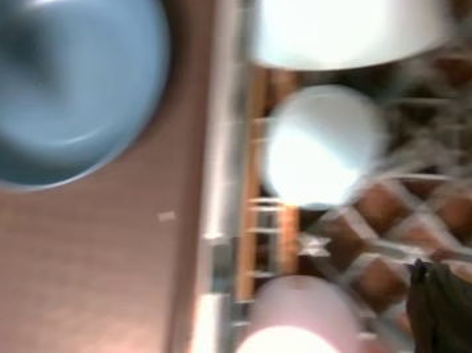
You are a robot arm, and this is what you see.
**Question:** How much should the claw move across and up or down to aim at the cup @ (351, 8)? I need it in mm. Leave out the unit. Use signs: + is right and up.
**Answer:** (85, 44)

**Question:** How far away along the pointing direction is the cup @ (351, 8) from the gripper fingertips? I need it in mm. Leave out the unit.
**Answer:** 161

